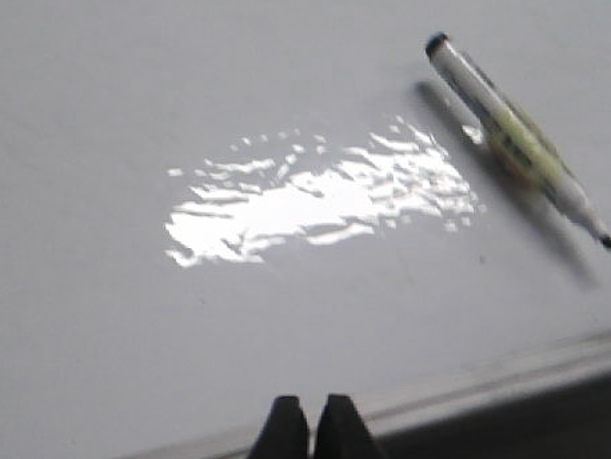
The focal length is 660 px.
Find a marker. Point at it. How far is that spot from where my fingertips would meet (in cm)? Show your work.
Where the fingertips would meet: pixel (309, 443), depth ≈ 11.6 cm
Marker: pixel (519, 143), depth ≈ 30.7 cm
Forward = object depth - fingertip depth = 30.7 - 11.6 = 19.1 cm
Right of the fingertips ≈ 9.7 cm
Down from the fingertips ≈ -8.5 cm
Distance = sqrt(forward^2 + right^2 + down^2) = sqrt(19.1^2 + 9.7^2 + (-8.5)^2) = 23.0 cm
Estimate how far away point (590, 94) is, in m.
0.360
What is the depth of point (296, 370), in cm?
27.5
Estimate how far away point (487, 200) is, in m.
0.322
